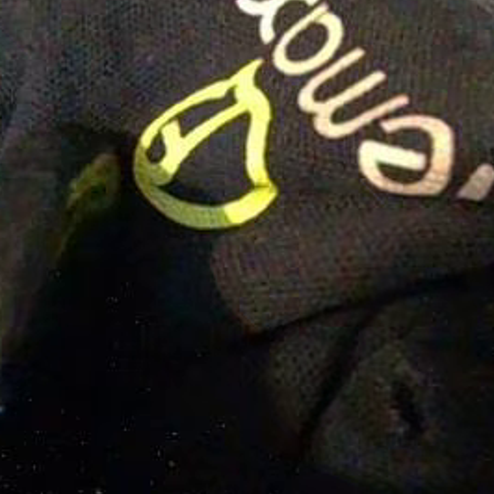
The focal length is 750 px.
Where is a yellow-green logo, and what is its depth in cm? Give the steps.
Location: (153, 173)
Edges: (145, 197), (267, 132)
Span in pixels = √((267 − 145)² + (197 − 132)²) = 138 px
Physical span ≈ 1.7 cm
Distance from the camera = focal length × physical span ÷ span in pixels = 750 × 1.7 ÷ 138 = 9.2 cm
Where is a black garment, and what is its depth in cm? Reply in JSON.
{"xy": [376, 374], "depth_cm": 8.2}
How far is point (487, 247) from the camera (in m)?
0.07
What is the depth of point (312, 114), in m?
0.08
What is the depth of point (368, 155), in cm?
7.8
